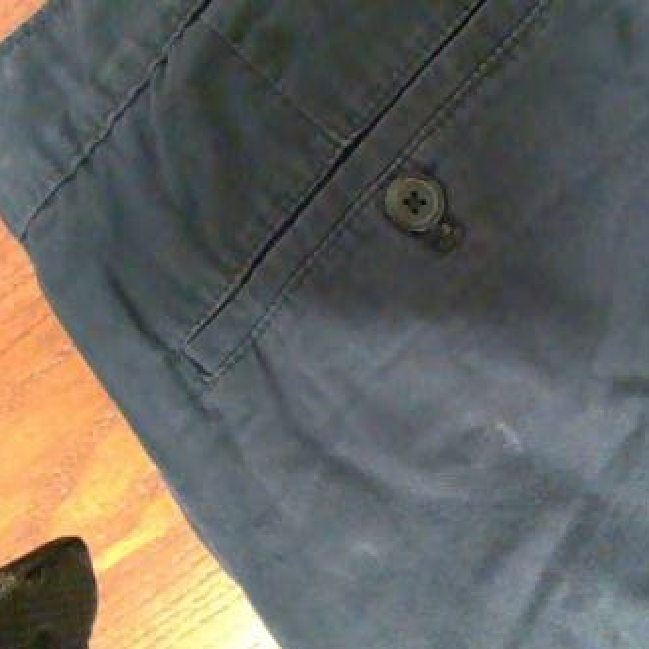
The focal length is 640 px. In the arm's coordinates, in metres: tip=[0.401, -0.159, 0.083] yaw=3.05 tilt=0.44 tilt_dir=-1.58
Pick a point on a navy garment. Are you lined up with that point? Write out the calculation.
Navy garment: at (476, 425)
Spot straight below the gripper: (415, 489)
Offset right in the image ≈ 0.016 m
Offset up in the image ≈ 0.016 m
Image right, in the arm's axes = (cos(yaw), sin(yaw)) = (cos(3.05), sin(3.05)) = (-0.996, 0.091)
Image up, in the arm's axes = (-sin(yaw), cos(yaw)) = (-0.091, -0.996)
Move = offset right · image right + offset up · image up = 0.016 · (-0.996, 0.091) + 0.016 · (-0.091, -0.996) = (-0.017, -0.014) m
Goal = tip + move = (0.401, -0.159) + (-0.017, -0.014) = (0.384, -0.173) m
Distance to move = √((-0.017)² + (-0.014)²) = 0.022 m
Lined up (within 0.02 m)? 0.022 ≥ 0.02, so no
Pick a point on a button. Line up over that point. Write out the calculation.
Button: at (415, 194)
Spot straight below the gripper: (415, 489)
Offset right in the image ≈ 0.000 m
Offset up in the image ≈ 0.076 m
Image right, in the arm's axes = (cos(yaw), sin(yaw)) = (cos(3.05), sin(3.05)) = (-0.996, 0.091)
Image up, in the arm's axes = (-sin(yaw), cos(yaw)) = (-0.091, -0.996)
Move = offset right · image right + offset up · image up = 0.000 · (-0.996, 0.091) + 0.076 · (-0.091, -0.996) = (-0.007, -0.076) m
Goal = tip + move = (0.401, -0.159) + (-0.007, -0.076) = (0.394, -0.235) m
Distance to move = √((-0.007)² + (-0.076)²) = 0.076 m
Already lined up (within 0.02 m)? 0.076 ≥ 0.02, so no
